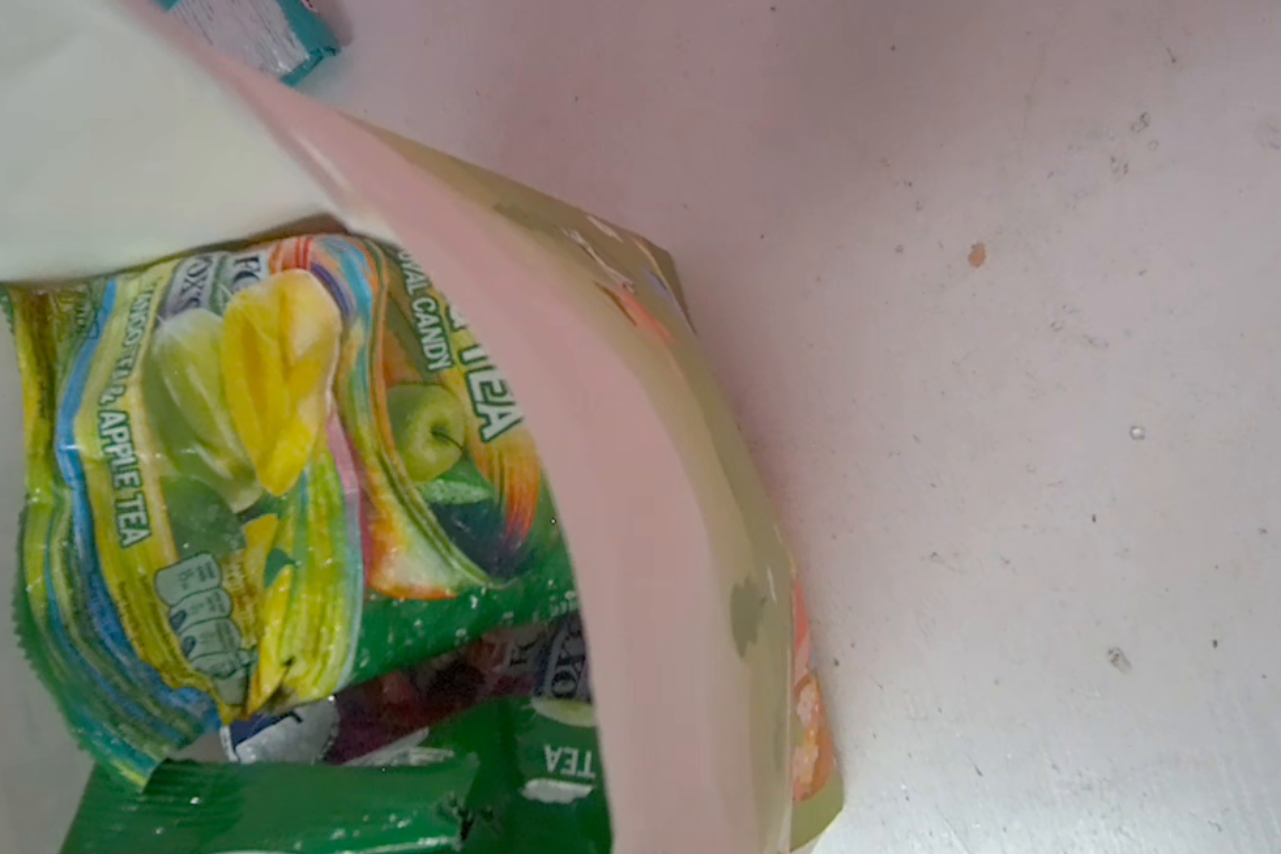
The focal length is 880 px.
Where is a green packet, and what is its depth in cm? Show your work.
Position in the image: (287, 504)
Opposite edges: (163, 260), (337, 690)
Size in pixels = √((337 − 163)² + (690 − 260)²) = 464 px
Physical size ≈ 10.1 cm
Depth = focal length × physical size ÷ size in pixels = 880 × 10.1 ÷ 464 = 19.2 cm
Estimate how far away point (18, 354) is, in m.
0.202
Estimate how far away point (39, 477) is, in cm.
20.1
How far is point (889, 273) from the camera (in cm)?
32.8
